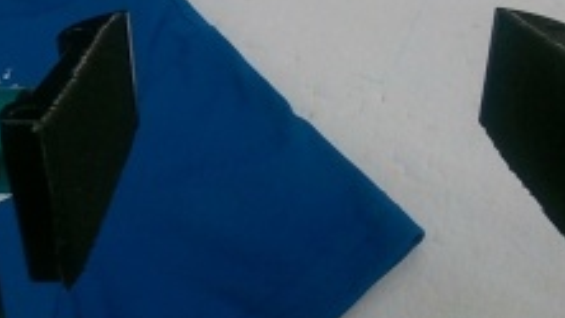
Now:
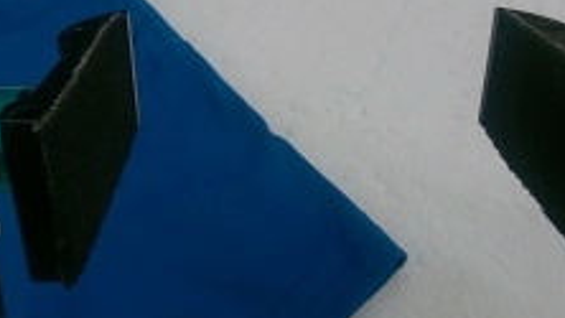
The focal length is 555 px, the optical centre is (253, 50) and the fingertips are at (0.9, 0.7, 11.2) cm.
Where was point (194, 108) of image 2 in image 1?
[220, 89]
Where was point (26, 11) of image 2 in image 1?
out of view
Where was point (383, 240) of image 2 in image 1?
[402, 218]
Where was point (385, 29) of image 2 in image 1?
[406, 19]
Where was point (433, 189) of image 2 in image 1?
[451, 172]
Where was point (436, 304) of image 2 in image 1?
[451, 278]
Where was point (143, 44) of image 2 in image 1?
[170, 28]
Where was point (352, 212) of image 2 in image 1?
[372, 191]
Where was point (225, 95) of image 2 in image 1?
[249, 78]
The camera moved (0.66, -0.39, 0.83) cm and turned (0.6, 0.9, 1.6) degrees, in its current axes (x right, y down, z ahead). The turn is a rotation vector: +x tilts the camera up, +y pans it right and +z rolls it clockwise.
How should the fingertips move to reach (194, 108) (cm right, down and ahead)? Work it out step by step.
Match in image 1: (220, 89)
Lens distortion: small
Without the rotation = (220, 89) rotated by (-0.6, -0.9, -1.6) degrees = (212, 96)
Disparity in x = 212 − 194 = 18 px
Pixels from centre = 212 − 253 = -41 px
Depth = (focal length × move right − pixels from centre × move ahead) ÷ disparity = (555 × 0.66 − (-41) × 0.83) ÷ 18 = (366.3 − (-34.03)) ÷ 18 = 400.33 ÷ 18 = 22.2 cm
Right of the camera = (x − centre x) × depth ÷ focal length = (194 − 253) × 22.2 ÷ 555 = -2.4 cm
Down from the camera = (y − centre y) × depth ÷ focal length = (108 − 50) × 22.2 ÷ 555 = 2.3 cm
From the fingertips = (right, down, depth) − fingertips = (-2.4, 2.3, 22.2) − (0.9, 0.7, 11.2) = (-3.3, 1.6, 11.0) cm
Between the fingers? no
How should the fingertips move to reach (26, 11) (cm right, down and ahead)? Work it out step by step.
Match in image 1: out of view, so can't triangulate
Depth ≈ 27.8 cm
Right of the camera = (x − centre x) × depth ÷ focal length = (26 − 253) × 27.8 ÷ 555 = -11.4 cm
Down from the camera = (y − centre y) × depth ÷ focal length = (11 − 50) × 27.8 ÷ 555 = -2.0 cm
From the fingertips = (right, down, depth) − fingertips = (-11.4, -2.0, 27.8) − (0.9, 0.7, 11.2) = (-12.3, -2.7, 16.6) cm
Between the fingers? no
